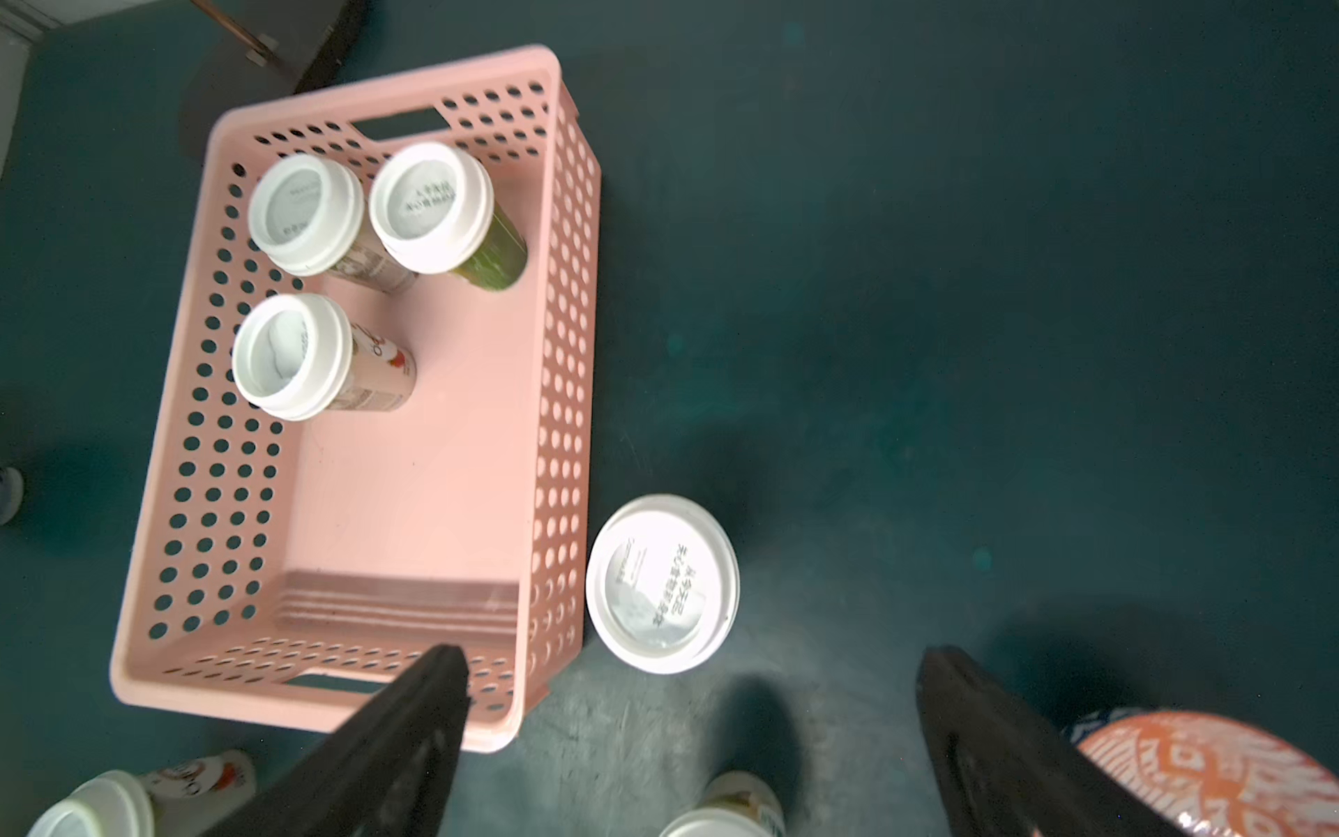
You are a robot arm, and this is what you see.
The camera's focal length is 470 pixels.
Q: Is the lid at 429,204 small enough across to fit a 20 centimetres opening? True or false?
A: true
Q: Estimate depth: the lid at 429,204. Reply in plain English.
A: Estimated at 28.6 centimetres.
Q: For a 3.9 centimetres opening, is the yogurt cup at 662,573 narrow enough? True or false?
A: false
